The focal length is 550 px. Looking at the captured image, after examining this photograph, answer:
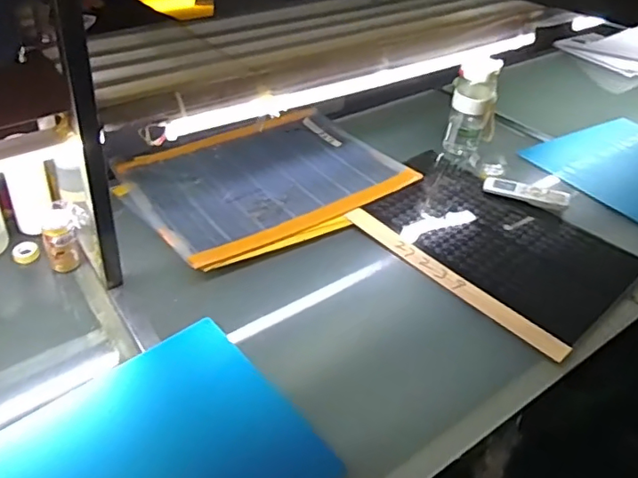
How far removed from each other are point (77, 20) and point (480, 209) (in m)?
0.89

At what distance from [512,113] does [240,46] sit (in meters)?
1.56

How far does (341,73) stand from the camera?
3.106 ft

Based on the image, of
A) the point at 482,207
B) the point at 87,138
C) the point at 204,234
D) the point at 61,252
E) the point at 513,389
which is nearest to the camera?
the point at 87,138

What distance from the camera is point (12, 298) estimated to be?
980mm

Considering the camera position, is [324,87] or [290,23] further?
[290,23]

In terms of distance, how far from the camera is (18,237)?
3.337 ft

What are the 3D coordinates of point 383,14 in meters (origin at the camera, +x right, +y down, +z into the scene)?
(0.143, -0.499, 1.209)

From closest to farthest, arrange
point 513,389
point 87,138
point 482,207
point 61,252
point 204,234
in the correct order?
point 87,138
point 513,389
point 61,252
point 204,234
point 482,207

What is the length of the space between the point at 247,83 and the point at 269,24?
30.5cm

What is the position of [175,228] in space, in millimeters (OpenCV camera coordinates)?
(-277, -20, 1049)

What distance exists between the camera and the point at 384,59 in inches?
39.65

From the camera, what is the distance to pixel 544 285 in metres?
1.04

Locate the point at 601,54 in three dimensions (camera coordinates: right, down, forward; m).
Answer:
(1.022, -0.678, 2.083)

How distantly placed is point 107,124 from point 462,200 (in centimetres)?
78.5

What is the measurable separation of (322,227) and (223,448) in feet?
1.45

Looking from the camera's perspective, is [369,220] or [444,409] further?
[369,220]

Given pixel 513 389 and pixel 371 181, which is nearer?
pixel 513 389

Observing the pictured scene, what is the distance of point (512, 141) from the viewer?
58.36 inches

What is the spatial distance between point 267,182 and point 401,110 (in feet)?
1.64

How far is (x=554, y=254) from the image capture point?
44.23 inches

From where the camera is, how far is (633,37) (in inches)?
80.28

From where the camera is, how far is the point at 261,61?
912mm
